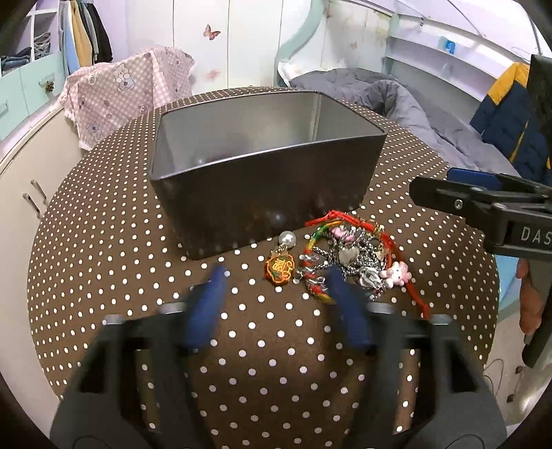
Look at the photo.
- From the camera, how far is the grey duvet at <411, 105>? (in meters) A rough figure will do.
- 0.72m
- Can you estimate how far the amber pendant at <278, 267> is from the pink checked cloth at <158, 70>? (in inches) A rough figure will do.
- 36in
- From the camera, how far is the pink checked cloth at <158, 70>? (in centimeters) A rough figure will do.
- 61cm
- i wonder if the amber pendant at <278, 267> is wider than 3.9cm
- nope
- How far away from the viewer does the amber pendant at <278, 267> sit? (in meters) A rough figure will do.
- 0.12m
